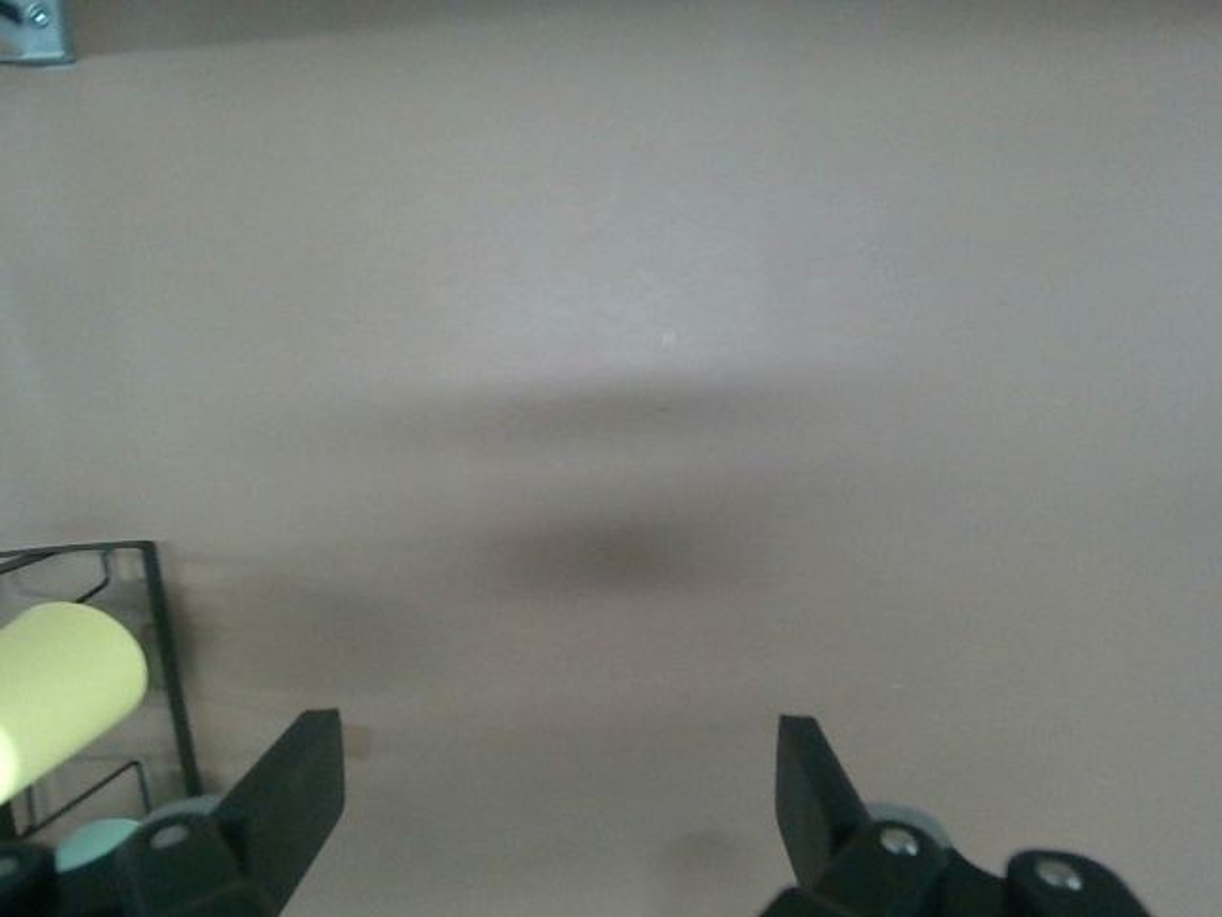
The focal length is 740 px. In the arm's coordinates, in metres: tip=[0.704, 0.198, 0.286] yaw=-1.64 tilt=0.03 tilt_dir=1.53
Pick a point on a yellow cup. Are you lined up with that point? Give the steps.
Yellow cup: pixel (67, 688)
Spot straight below the gripper: (606, 504)
Gap right in the picture ≈ -0.239 m
Gap up in the picture ≈ -0.059 m
Picture right, in the arm's axes = (cos(yaw), sin(yaw)) = (cos(-1.64), sin(-1.64)) = (-0.069, -0.998)
Picture up, in the arm's axes = (-sin(yaw), cos(yaw)) = (0.998, -0.069)
Move = gap right × picture right + gap up × picture up = -0.239 × (-0.069, -0.998) + (-0.059) × (0.998, -0.069) = (-0.042, 0.243) m
Target = tip + move = (0.704, 0.198) + (-0.042, 0.243) = (0.662, 0.441) m
Length of the move = √((-0.042)² + 0.243²) = 0.247 m
Lined up (within 0.02 m)? 0.247 ≥ 0.02, so no
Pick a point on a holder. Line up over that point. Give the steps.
Holder: pixel (163, 650)
Spot straight below the gripper: (606, 504)
Gap right in the picture ≈ -0.281 m
Gap up in the picture ≈ -0.091 m
Picture right, in the arm's axes = (cos(yaw), sin(yaw)) = (cos(-1.64), sin(-1.64)) = (-0.069, -0.998)
Picture up, in the arm's axes = (-sin(yaw), cos(yaw)) = (0.998, -0.069)
Move = gap right × picture right + gap up × picture up = -0.281 × (-0.069, -0.998) + (-0.091) × (0.998, -0.069) = (-0.071, 0.287) m
Target = tip + move = (0.704, 0.198) + (-0.071, 0.287) = (0.633, 0.485) m
Length of the move = √((-0.071)² + 0.287²) = 0.296 m
Lined up to begin with (within 0.02 m)? 0.296 ≥ 0.02, so no
